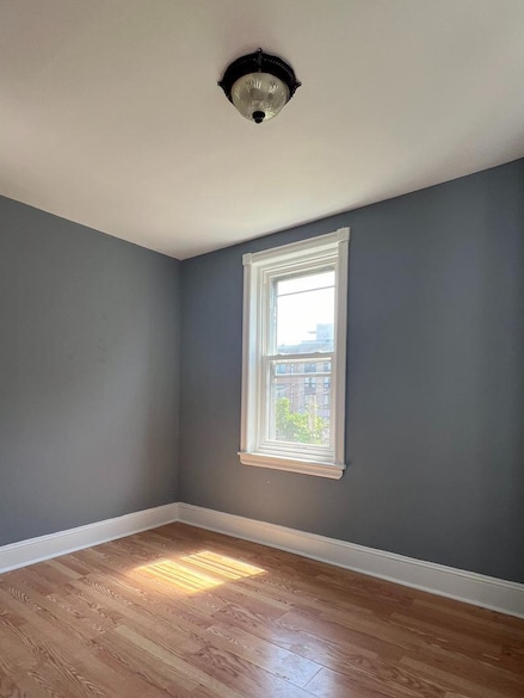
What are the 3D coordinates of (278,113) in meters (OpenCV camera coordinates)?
(0.07, -1.11, 2.08)

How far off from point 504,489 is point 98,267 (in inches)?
135

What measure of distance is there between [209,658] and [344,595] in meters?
1.03

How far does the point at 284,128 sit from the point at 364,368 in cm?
160

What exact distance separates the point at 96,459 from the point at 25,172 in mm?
2156

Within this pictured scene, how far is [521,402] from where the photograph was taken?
91.9 inches

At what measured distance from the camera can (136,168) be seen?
8.37 feet

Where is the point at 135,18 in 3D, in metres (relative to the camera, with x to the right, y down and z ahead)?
(-0.48, -1.20, 1.62)

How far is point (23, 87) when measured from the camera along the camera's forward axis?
191 centimetres

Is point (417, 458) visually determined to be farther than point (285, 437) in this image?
No

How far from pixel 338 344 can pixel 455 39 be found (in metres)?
1.75

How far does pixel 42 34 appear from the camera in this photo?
5.46 ft

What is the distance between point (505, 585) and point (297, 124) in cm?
284

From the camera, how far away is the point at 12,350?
2.74 m

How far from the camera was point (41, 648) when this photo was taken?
5.36 ft

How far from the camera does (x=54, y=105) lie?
6.61 feet

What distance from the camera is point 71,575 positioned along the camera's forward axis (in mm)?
2410

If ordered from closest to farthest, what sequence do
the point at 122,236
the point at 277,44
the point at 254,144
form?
the point at 277,44
the point at 254,144
the point at 122,236

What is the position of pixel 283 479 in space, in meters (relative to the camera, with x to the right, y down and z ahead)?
(0.18, 1.14, 3.16)

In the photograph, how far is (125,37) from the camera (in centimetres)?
169

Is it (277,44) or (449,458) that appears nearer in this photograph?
(277,44)

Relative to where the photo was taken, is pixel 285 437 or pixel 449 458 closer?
pixel 449 458

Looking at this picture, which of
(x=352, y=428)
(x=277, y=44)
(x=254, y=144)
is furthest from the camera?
(x=352, y=428)
